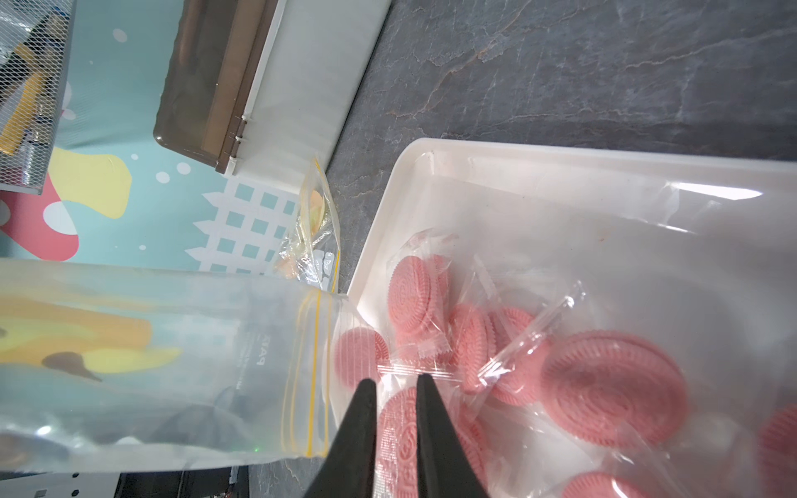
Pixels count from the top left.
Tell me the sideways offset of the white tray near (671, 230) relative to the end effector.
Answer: Estimate: 4.4 inches to the right.
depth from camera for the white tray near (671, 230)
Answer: The camera is 4.4 inches from the white tray near (671, 230).
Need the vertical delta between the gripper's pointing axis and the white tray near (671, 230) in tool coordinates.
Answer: Roughly 1.6 inches up.
